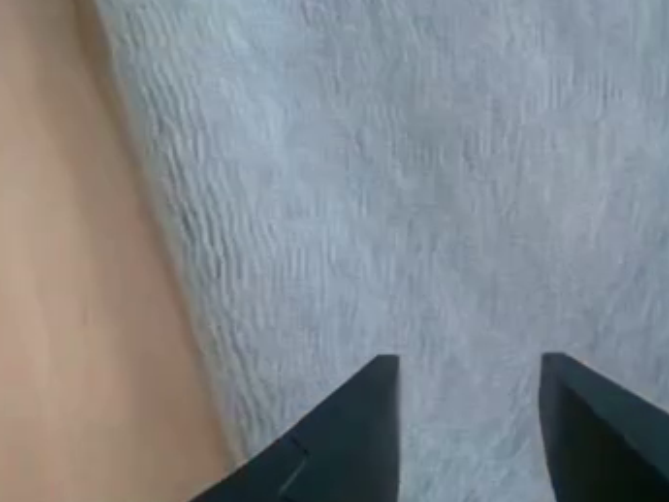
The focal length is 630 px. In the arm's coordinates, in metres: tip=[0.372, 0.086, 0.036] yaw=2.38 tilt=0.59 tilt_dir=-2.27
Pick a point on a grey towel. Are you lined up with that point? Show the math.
Grey towel: pixel (487, 167)
Going straight down, the gripper lands at: (468, 392)
Error right in the image: about 0.006 m
Error up in the image: about 0.056 m
Image right, in the arm's axes = (cos(yaw), sin(yaw)) = (cos(2.38), sin(2.38)) = (-0.724, 0.690)
Image up, in the arm's axes = (-sin(yaw), cos(yaw)) = (-0.690, -0.724)
Move = error right * image right + error up * image up = 0.006 * (-0.724, 0.690) + 0.056 * (-0.690, -0.724) = (-0.043, -0.036) m
Goal = tip + move = (0.372, 0.086) + (-0.043, -0.036) = (0.329, 0.050) m
Length of the move = sqrt((-0.043)^2 + (-0.036)^2) = 0.056 m
Lined up (within 0.02 m)? 0.056 >= 0.02, so no
